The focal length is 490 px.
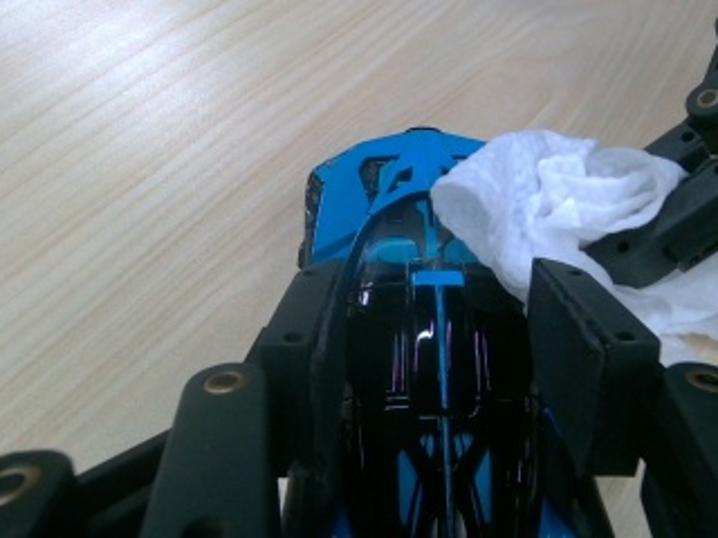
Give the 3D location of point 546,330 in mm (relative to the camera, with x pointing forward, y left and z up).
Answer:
(83, -33, -11)

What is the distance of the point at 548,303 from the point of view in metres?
0.081

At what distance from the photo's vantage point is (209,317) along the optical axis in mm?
144

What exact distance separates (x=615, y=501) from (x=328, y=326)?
0.089 meters

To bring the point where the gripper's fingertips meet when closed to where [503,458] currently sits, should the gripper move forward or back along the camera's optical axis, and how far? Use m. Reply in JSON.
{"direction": "back", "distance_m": 0.022}

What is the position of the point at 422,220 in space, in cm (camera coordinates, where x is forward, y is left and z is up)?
(12.1, -1.6, 1.2)

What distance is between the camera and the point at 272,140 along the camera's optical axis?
0.173 metres

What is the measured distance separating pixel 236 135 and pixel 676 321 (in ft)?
0.495

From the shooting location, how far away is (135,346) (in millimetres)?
141

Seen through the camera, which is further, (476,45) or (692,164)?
(476,45)

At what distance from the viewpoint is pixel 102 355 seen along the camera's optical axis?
140 millimetres

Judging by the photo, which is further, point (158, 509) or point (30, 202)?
point (30, 202)

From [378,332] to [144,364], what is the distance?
7.9cm

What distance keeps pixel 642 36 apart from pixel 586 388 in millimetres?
184

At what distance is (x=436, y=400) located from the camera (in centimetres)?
9.5

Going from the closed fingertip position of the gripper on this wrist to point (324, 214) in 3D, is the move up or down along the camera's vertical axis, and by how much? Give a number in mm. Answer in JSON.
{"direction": "up", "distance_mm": 22}

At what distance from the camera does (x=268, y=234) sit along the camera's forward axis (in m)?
0.155

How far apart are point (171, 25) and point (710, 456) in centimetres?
22.6

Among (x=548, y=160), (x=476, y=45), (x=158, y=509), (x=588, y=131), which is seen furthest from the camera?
(x=476, y=45)

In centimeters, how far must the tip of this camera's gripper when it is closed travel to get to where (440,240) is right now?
1.4

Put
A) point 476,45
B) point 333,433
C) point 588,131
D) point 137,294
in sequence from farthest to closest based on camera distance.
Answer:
point 476,45
point 588,131
point 137,294
point 333,433

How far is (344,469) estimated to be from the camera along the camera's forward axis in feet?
0.276

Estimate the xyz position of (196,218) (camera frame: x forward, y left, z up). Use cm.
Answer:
(15.9, 5.2, 1.6)

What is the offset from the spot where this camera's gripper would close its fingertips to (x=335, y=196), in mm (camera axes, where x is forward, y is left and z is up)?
(19, 24, 27)

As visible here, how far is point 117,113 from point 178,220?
5.6cm

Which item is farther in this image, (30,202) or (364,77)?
(364,77)

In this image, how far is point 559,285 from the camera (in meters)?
0.079
